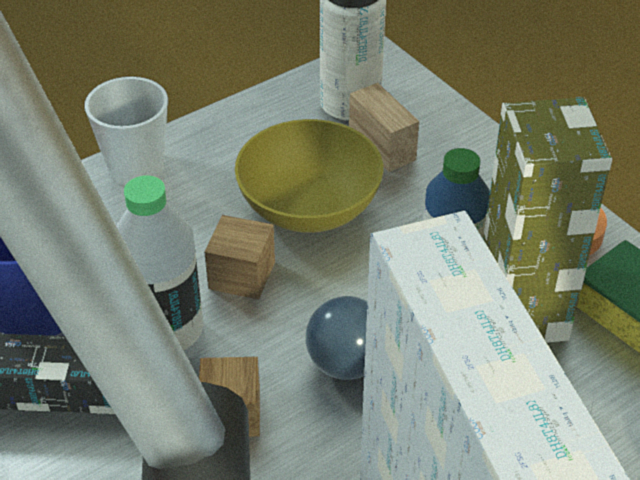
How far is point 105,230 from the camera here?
1.862ft

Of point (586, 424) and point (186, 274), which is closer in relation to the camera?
point (586, 424)

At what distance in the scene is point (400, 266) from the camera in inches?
24.51

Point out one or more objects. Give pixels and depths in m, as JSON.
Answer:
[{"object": "ball", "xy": [338, 337], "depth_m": 0.883}, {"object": "cup", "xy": [133, 141], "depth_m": 1.040}]

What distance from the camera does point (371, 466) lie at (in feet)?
2.535

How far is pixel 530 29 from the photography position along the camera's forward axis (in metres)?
2.692

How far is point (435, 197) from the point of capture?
94.6 centimetres

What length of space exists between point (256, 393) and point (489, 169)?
1.219ft

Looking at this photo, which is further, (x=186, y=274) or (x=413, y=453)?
(x=186, y=274)

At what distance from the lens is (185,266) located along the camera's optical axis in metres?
0.873

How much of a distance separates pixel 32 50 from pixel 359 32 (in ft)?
5.660

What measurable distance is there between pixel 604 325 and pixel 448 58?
5.644 ft

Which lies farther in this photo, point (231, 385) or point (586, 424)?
point (231, 385)

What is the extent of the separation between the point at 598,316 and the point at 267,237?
0.941 ft

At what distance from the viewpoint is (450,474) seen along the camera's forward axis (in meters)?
0.599

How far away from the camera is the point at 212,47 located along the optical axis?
2643 mm

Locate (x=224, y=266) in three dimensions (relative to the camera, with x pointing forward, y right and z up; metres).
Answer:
(0.971, -0.081, -0.022)

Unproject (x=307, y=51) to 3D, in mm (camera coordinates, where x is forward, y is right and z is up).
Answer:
(2632, -29, 433)
